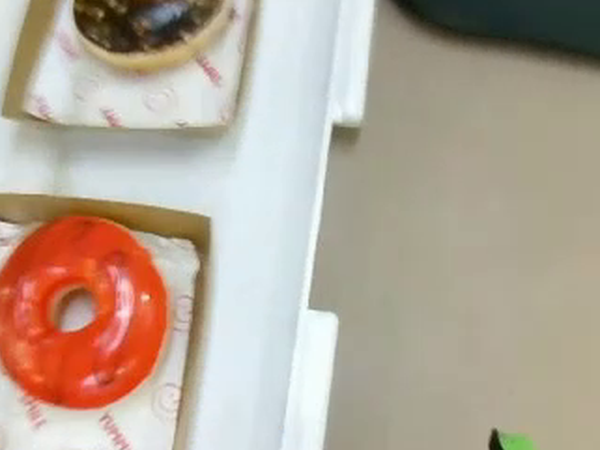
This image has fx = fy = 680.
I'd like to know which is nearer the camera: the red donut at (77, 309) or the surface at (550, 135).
the red donut at (77, 309)
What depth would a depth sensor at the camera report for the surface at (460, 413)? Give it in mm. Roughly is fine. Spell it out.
three hundred twenty-five millimetres
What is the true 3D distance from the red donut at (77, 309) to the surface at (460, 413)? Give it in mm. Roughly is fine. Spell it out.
one hundred ninety-seven millimetres
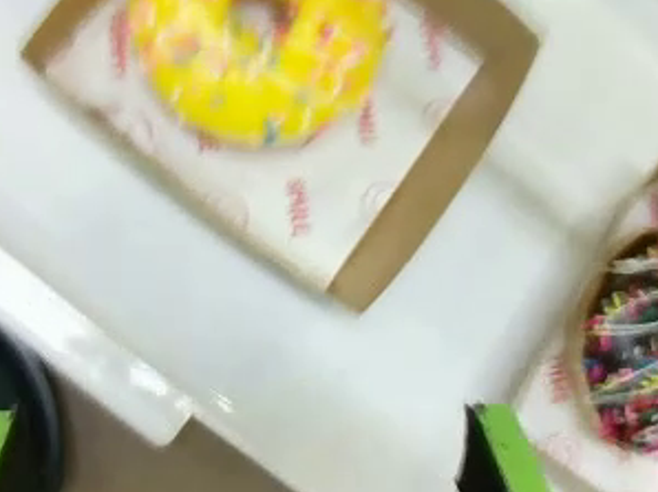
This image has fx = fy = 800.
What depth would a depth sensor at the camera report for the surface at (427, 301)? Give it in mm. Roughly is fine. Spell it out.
three hundred millimetres
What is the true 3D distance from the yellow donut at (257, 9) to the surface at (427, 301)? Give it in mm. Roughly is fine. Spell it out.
one hundred twenty-four millimetres
